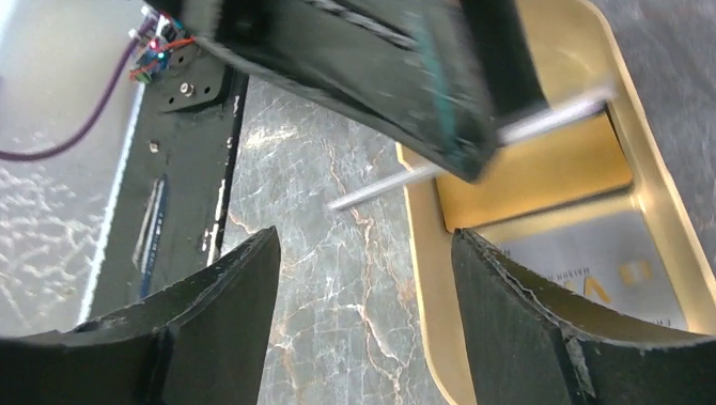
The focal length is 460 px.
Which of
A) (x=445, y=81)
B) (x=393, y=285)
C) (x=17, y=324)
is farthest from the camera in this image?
(x=17, y=324)

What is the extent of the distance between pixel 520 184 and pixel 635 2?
11.4 centimetres

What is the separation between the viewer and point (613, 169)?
0.20 metres

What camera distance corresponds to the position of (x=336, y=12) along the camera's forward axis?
112mm

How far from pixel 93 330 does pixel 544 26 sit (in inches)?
8.94

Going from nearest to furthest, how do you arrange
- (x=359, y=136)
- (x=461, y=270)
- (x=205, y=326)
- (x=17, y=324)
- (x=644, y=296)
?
(x=205, y=326)
(x=461, y=270)
(x=644, y=296)
(x=359, y=136)
(x=17, y=324)

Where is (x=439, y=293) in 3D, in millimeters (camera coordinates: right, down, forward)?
(36, 40, 204)

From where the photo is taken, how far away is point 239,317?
0.344ft

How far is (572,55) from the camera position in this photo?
227 millimetres

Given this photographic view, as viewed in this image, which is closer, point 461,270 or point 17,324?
point 461,270

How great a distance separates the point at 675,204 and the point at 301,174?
206 millimetres

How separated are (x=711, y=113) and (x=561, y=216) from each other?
0.257 feet

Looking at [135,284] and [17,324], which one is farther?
[17,324]

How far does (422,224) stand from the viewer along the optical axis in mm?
210

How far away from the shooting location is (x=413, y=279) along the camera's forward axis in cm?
24.1

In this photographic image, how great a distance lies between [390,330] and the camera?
238 millimetres

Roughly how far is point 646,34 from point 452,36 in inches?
6.85

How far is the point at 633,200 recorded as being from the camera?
0.20m

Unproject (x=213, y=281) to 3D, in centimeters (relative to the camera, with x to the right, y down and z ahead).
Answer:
(-3.1, 1.7, 9.9)

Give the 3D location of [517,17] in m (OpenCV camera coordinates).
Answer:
(0.053, -0.062, 0.150)

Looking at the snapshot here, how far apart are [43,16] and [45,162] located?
0.25 metres

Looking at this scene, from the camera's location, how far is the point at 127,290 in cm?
33.9

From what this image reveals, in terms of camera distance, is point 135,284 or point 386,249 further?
point 135,284
